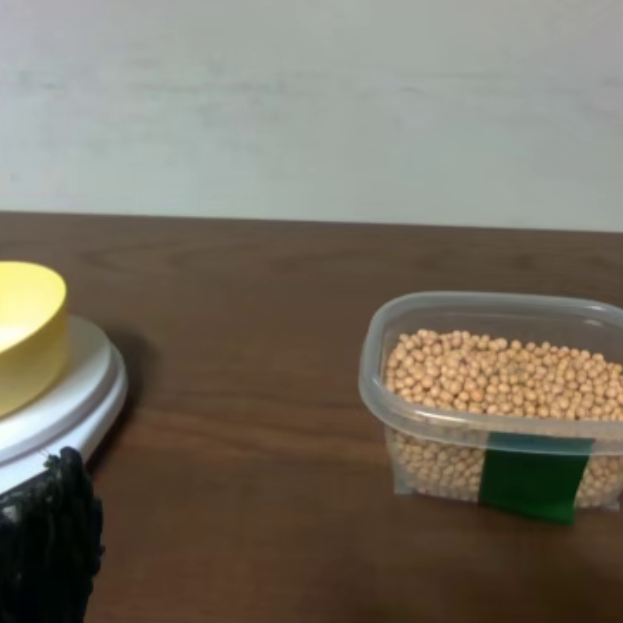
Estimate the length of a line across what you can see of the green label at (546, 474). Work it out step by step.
True size: about 4.6 cm
Edges: (485, 462), (580, 482)
Size in pixels = sqrt((580 - 485)^2 + (482 - 462)^2) = 97 px
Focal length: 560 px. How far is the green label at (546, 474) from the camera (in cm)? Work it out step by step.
Depth = focal length * true size / size in pixels = 560 * 4.6 / 97 = 26.6 cm
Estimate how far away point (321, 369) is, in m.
0.403
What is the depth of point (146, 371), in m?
0.407
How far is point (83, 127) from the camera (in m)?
0.588
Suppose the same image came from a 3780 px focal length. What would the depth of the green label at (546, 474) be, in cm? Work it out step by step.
Depth = focal length * true size / size in pixels = 3780 * 4.6 / 97 = 179.3 cm
